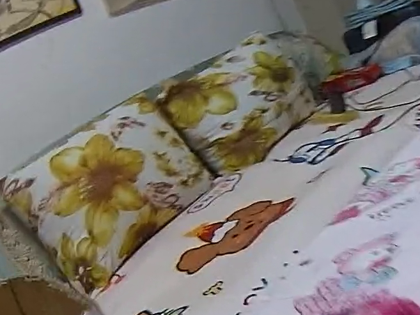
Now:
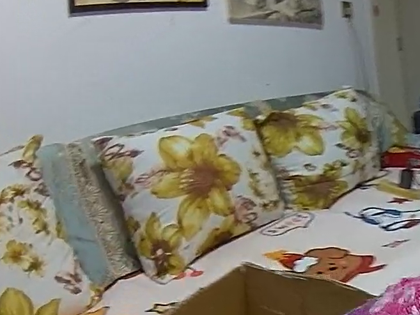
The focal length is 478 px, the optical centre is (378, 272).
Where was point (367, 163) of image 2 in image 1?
[295, 100]
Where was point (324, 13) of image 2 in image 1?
out of view
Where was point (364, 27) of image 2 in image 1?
out of view
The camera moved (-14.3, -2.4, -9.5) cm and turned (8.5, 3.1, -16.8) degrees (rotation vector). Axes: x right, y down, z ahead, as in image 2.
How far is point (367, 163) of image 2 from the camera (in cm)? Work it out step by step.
Match in image 1: (295, 100)
Lens distortion: too large to triangulate
Estimated depth ~ 149.2 cm
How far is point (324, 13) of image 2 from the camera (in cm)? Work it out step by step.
Match in image 1: out of view, so can't triangulate
Estimated depth ~ 171.7 cm
